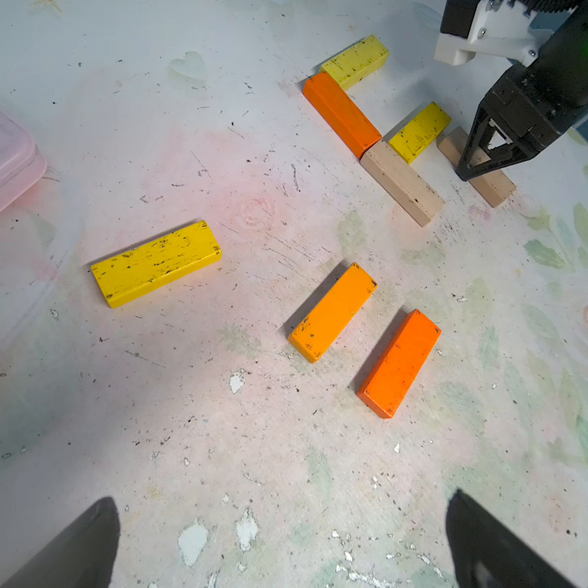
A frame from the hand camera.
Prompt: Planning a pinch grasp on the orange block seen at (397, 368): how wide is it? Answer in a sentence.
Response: From the image, the width of the orange block seen at (397, 368) is estimated at 1.2 inches.

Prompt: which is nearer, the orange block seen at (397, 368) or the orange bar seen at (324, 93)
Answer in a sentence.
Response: For the orange block seen at (397, 368) versus the orange bar seen at (324, 93), closer to the camera is the orange block.

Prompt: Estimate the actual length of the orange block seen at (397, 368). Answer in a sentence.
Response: Measured along its longest side, the orange block seen at (397, 368) is about 3.5 inches.

